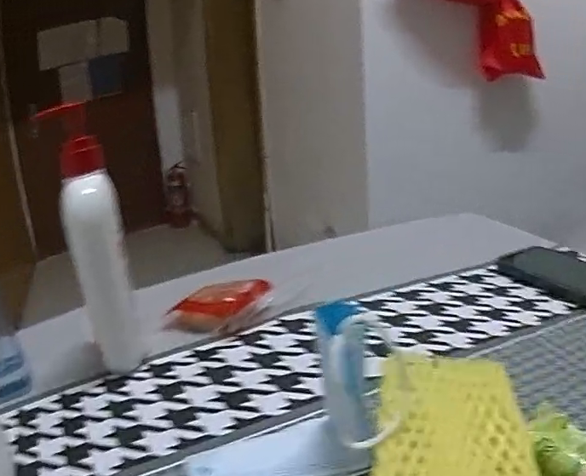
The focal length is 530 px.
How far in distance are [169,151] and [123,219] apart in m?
0.594

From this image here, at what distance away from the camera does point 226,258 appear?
2.998 metres

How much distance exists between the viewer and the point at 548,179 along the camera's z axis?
1727 mm

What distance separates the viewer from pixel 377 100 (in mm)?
1413

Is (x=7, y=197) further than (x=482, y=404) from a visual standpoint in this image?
Yes

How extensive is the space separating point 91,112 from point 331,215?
8.464 ft

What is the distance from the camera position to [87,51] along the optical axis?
11.253ft

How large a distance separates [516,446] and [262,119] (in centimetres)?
207.5

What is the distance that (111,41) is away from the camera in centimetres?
347.4

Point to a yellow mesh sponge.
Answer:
[457, 458]

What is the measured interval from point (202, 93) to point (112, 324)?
2.831 meters

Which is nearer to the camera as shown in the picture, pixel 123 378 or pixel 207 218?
pixel 123 378

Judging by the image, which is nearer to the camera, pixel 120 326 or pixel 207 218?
pixel 120 326

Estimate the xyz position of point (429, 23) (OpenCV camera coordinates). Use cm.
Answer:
(35.9, -64.5, 140.4)

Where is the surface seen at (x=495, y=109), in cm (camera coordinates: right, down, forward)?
(61.4, -44.1, 156.2)

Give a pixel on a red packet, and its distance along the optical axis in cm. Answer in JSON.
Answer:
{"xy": [219, 306], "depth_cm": 41.2}

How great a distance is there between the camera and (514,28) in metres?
1.397

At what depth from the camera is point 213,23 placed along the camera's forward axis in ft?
8.729

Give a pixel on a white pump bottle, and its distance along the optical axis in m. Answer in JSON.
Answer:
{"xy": [95, 263], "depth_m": 0.347}

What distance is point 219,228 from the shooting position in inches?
125.37
